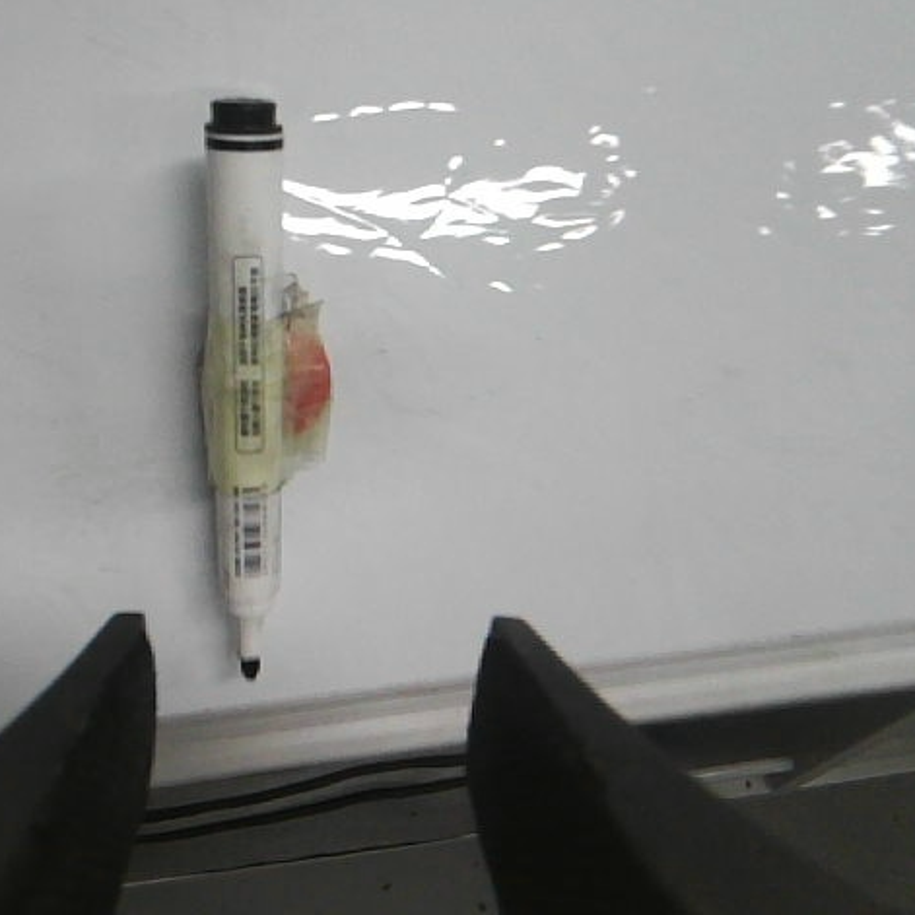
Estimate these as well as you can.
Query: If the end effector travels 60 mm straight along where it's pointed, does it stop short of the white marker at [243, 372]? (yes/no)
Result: yes
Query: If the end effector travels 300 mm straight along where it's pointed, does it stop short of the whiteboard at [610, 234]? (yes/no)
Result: no
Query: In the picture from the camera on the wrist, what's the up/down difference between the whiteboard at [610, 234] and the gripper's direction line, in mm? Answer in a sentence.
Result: In the wrist camera image, the vertical offset of the whiteboard at [610, 234] from the gripper's pointing line is 31 mm up.
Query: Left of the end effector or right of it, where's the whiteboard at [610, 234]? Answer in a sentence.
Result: For alignment with the whiteboard at [610, 234], the direction of travel is right.
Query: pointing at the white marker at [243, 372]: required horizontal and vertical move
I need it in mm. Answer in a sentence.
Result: Relative to where the gripper currently aims, the white marker at [243, 372] lies 14 mm to the left and 8 mm up.
